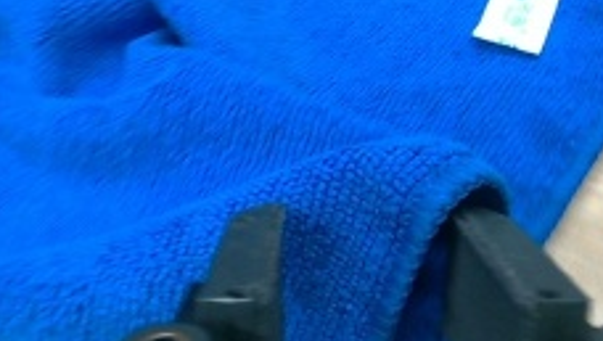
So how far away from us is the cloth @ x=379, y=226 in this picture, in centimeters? 9.9 cm
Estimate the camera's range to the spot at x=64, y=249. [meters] 0.139 m
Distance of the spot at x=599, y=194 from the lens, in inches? 5.6 in
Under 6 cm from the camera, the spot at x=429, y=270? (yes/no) no
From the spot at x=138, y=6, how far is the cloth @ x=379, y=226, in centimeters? 11.7 cm
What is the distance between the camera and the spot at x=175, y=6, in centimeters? 17.1 cm
